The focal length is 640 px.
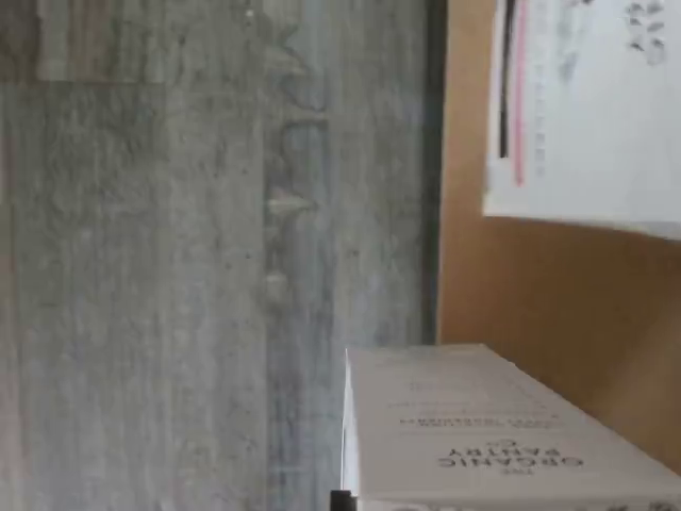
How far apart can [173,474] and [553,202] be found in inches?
11.18

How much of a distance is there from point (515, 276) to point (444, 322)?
1.63 inches

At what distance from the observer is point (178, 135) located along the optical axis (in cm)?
36.8

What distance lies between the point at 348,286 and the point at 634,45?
0.25 m

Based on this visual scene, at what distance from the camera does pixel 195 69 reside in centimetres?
36.6

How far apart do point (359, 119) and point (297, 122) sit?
0.118 ft

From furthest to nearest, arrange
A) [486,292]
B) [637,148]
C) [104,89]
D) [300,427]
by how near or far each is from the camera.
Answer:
[300,427], [104,89], [486,292], [637,148]

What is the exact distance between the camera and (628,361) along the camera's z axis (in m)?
0.32

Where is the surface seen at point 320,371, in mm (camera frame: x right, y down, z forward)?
(-17, 63, 387)

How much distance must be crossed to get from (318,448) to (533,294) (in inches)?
6.47

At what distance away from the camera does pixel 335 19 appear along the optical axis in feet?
1.21

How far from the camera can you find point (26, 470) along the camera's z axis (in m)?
0.38

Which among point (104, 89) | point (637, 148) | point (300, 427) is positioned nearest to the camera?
point (637, 148)

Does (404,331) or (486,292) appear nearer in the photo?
(486,292)

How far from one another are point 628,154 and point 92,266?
0.30m

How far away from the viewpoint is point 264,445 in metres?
0.39

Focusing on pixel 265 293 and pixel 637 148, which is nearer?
pixel 637 148

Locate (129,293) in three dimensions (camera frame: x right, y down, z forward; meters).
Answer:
(-0.128, 0.015, 0.375)

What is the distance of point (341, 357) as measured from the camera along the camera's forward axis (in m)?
0.39

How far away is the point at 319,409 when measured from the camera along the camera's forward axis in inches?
15.32

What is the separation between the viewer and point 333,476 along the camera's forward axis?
15.51 inches

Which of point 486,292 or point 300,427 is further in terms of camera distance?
point 300,427

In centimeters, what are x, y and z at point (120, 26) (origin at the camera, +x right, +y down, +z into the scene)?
(-12.8, -13.5, 36.1)
